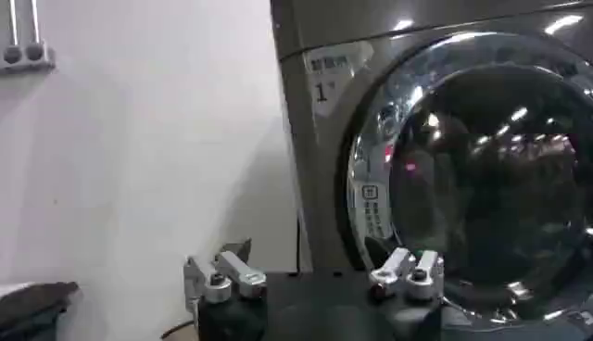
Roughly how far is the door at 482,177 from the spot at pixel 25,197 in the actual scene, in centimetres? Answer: 176 cm
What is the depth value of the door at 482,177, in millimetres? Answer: 563 mm
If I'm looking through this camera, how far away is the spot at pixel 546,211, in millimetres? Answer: 558 mm
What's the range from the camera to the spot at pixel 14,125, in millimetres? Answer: 1380 mm
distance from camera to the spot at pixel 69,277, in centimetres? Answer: 133 cm
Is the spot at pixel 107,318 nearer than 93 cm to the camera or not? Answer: no
